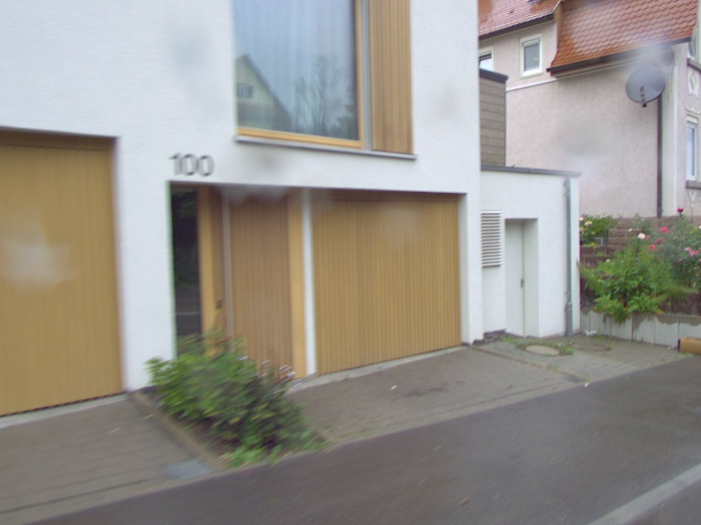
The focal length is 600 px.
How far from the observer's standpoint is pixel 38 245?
5.02m

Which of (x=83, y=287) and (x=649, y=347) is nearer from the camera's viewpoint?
(x=83, y=287)

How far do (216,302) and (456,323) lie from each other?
13.4 feet

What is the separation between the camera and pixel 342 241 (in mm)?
7725

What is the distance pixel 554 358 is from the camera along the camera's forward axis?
8.63m

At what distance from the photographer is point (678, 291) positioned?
36.8 feet

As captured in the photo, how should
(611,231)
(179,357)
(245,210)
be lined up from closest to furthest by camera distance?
(179,357) < (245,210) < (611,231)

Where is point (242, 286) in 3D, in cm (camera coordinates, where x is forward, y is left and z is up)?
(680, 124, -26)

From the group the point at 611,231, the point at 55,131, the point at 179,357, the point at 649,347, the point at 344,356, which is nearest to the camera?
the point at 55,131

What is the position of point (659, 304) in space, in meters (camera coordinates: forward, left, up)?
(10.86, -5.53, -0.73)

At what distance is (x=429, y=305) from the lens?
8790 mm

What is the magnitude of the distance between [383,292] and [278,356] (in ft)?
5.98

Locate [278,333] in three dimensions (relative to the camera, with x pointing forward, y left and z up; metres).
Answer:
(7.11, 0.86, -0.82)

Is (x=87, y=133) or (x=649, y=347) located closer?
(x=87, y=133)

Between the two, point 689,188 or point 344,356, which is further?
point 689,188

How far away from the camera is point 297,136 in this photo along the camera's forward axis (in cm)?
690

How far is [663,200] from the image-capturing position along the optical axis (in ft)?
48.4

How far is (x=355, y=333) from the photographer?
790cm

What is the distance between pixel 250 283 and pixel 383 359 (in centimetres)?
230

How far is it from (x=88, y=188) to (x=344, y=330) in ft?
12.1

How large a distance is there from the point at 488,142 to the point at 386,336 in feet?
16.7

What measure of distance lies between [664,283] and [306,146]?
27.9ft

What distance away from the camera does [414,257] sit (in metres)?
8.58
